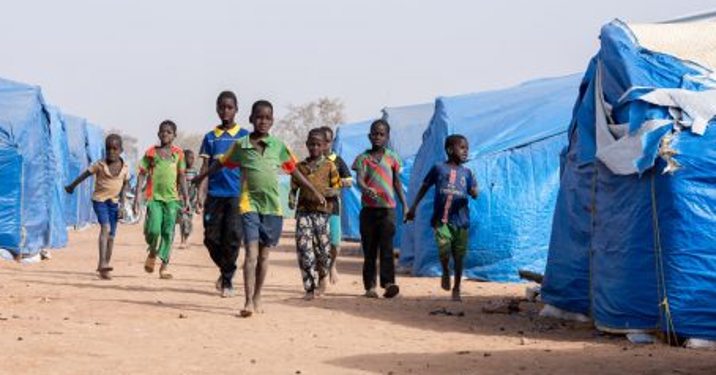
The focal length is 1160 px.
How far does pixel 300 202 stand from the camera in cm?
1187

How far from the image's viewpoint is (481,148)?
52.4 feet

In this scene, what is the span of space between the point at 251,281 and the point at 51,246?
40.3 ft

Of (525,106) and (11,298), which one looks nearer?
(11,298)

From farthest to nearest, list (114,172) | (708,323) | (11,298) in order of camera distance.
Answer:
(114,172) > (11,298) > (708,323)

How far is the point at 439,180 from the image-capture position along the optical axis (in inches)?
479

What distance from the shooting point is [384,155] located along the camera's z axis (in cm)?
1254

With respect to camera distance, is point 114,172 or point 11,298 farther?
point 114,172

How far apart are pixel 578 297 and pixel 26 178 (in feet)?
38.3

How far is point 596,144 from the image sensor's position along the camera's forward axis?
958 centimetres

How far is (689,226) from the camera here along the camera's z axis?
27.6ft

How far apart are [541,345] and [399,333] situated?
1.17m

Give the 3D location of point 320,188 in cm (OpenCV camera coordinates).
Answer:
(-39, 1, 1221)

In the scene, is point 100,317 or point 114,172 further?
point 114,172

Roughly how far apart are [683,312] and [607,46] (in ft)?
7.72

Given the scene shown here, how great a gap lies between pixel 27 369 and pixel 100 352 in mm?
858

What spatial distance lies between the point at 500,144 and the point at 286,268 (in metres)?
4.00

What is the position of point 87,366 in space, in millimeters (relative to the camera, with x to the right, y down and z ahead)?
(-1636, 1083, 6931)

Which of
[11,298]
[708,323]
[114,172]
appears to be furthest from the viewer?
[114,172]

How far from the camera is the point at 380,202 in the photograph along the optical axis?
483 inches

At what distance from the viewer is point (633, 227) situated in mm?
8764

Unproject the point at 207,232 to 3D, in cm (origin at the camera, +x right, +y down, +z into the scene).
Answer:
(-156, 47, 1195)

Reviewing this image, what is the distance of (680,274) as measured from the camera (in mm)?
8370
